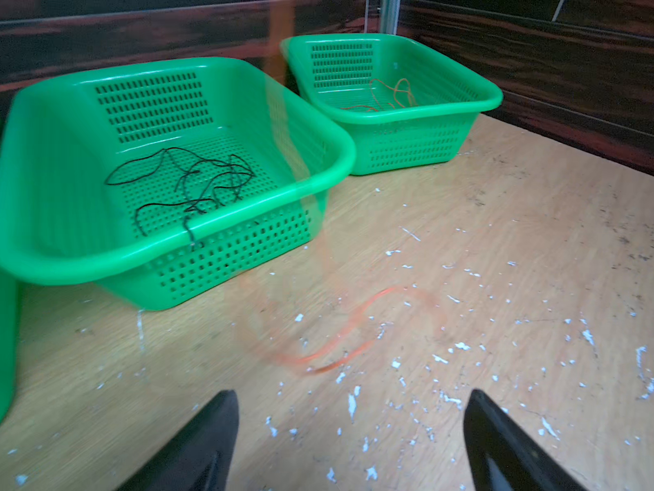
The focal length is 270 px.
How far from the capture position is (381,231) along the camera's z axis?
32.3 centimetres

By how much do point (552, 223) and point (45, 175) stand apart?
1.746ft

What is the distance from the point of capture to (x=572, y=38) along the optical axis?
0.439m

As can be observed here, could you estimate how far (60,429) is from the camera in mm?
200

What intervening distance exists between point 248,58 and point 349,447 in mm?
578

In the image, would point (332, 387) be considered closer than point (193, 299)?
Yes

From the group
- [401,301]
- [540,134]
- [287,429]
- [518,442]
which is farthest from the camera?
[540,134]

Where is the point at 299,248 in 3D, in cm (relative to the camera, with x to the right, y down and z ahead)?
(-2.9, 0.4, 30.7)

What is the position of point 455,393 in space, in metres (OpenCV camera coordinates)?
(0.099, 0.106, 0.203)

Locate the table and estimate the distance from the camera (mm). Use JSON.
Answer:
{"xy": [538, 255], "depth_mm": 293}

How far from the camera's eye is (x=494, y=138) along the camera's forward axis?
18.83 inches

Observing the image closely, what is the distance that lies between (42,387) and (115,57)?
39.4cm

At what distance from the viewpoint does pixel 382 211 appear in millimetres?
347

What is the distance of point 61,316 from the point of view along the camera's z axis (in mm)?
258

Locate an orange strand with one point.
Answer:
(399,92)

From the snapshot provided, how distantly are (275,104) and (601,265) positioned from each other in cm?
42.2

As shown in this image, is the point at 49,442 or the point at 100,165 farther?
the point at 100,165

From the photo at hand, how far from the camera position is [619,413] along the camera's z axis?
0.616ft

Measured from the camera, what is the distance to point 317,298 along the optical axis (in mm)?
263
